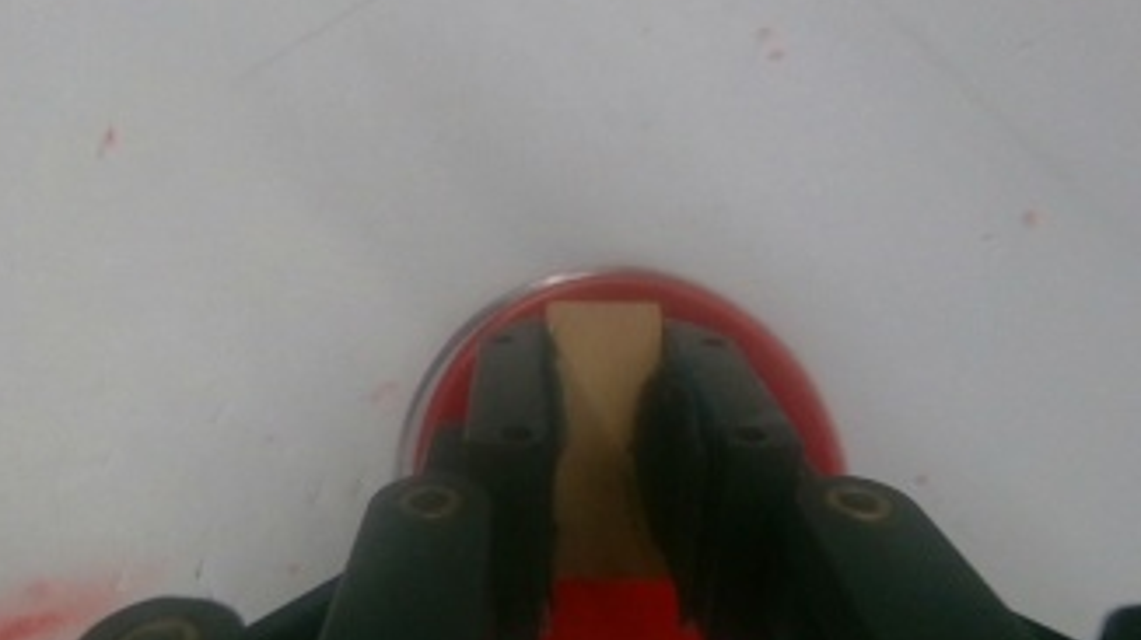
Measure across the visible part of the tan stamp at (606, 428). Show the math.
Physical span ≈ 3.6 cm
Endpoints: (605, 301), (609, 578)
Apparent span = √((609 − 605)² + (578 − 301)²) = 277 px
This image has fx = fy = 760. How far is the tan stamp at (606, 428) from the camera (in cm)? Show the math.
Depth = focal length × physical span / apparent span = 760 × 3.6 / 277 = 9.9 cm
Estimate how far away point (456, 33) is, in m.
0.16
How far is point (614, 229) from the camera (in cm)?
15.8
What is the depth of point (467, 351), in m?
0.12
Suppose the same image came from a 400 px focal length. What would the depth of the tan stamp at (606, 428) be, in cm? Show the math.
Depth = focal length × physical span / apparent span = 400 × 3.6 / 277 = 5.2 cm
